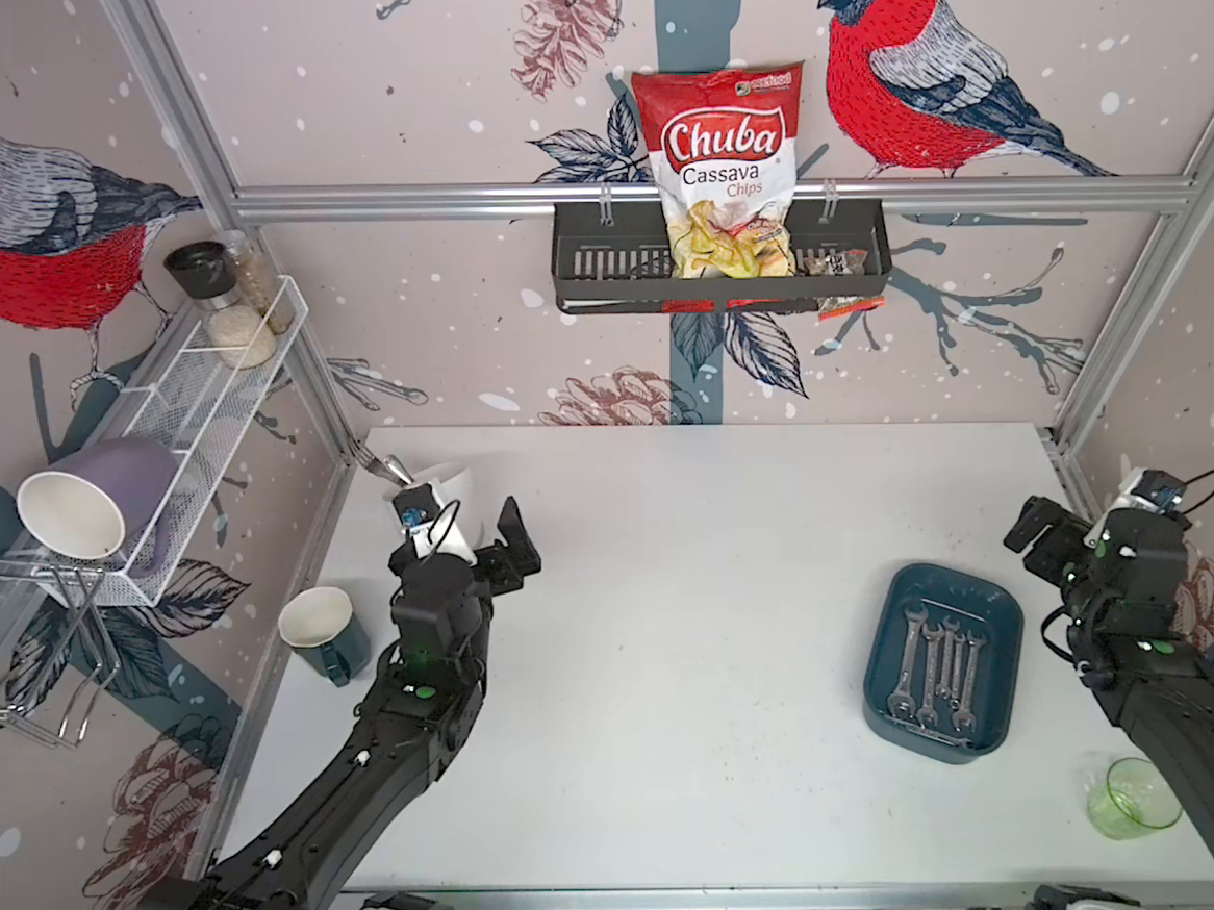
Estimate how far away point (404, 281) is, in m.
1.08
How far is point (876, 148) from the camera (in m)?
0.95
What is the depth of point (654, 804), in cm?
87.5
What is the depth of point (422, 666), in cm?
64.1
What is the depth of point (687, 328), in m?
1.15
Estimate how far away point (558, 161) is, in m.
0.95
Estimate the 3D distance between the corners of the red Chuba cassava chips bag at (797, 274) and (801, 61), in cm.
21.9
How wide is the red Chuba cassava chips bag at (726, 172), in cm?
16.0
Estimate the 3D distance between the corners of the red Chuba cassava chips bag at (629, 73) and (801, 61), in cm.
18.3
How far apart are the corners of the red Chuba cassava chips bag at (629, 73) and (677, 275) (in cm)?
21.4
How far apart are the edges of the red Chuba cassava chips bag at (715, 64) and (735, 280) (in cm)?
22.2
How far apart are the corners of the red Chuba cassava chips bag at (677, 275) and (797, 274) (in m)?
0.14
